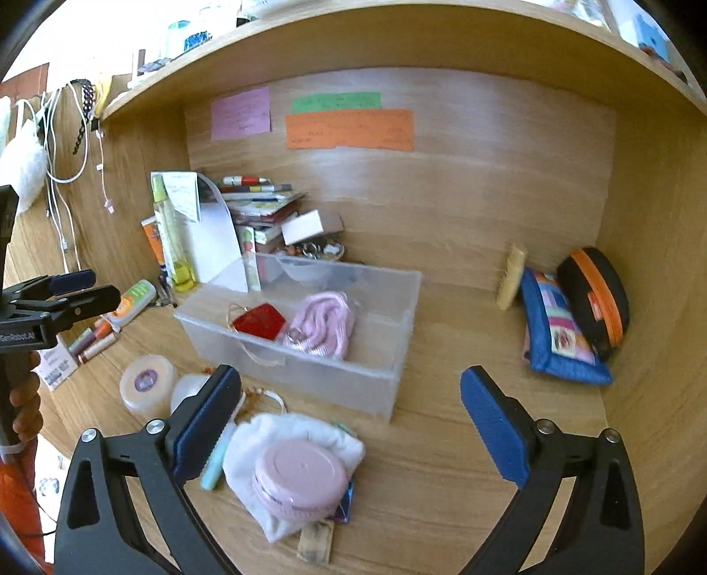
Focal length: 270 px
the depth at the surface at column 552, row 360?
~22.6 centimetres
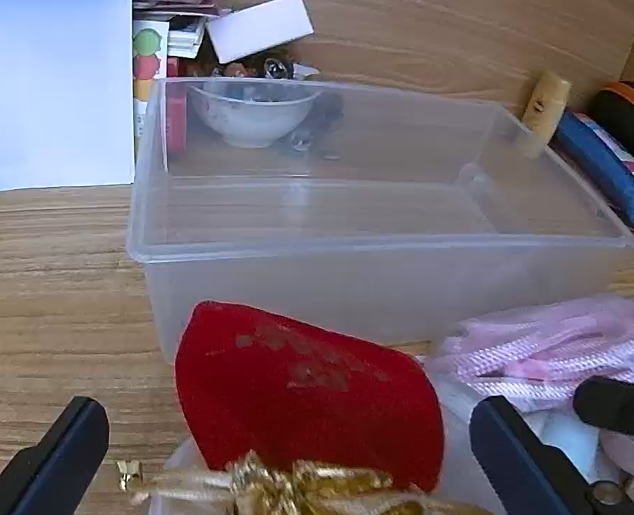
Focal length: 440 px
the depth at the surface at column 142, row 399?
~16.8 centimetres
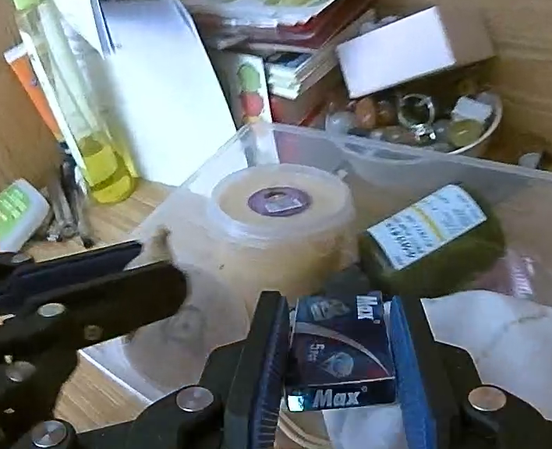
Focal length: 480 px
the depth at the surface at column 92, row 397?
~25.1 centimetres
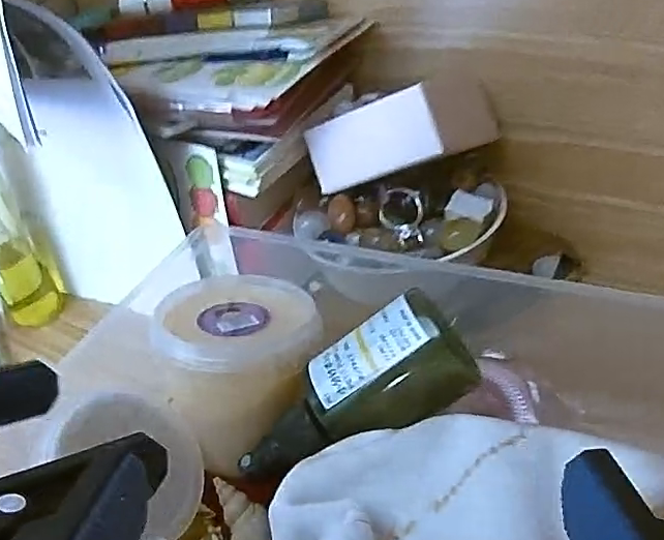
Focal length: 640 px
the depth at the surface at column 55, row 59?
~27.6 centimetres
